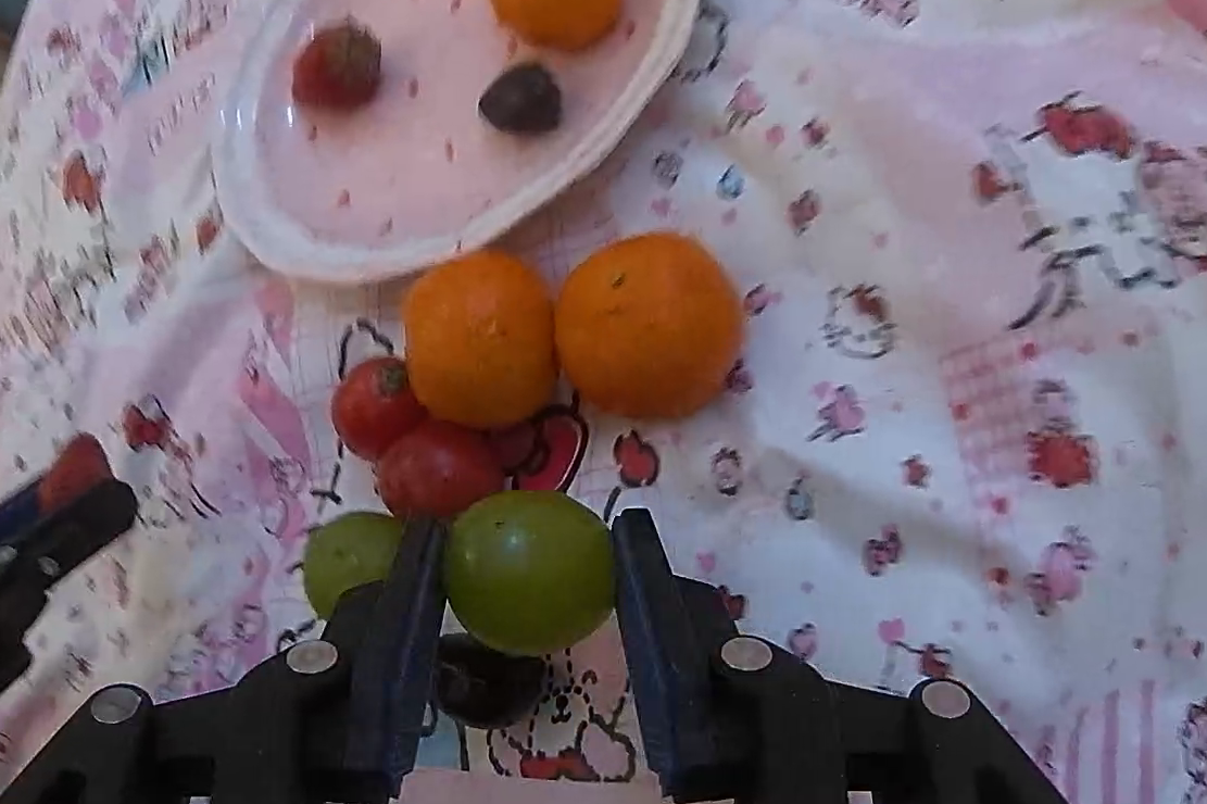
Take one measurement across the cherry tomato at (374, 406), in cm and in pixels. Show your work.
Actual size ≈ 2.4 cm
Endpoints: (355, 367), (393, 443)
Size in pixels = √((393 - 355)² + (443 - 367)²) = 85 px
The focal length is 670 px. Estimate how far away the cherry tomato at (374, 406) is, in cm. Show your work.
Depth = focal length · actual size / size in pixels = 670 · 2.4 / 85 = 18.9 cm
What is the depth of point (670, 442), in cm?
15.5
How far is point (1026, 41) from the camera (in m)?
0.12
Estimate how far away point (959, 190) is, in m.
0.12
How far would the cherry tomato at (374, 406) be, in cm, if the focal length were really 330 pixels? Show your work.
Depth = focal length · actual size / size in pixels = 330 · 2.4 / 85 = 9.3 cm
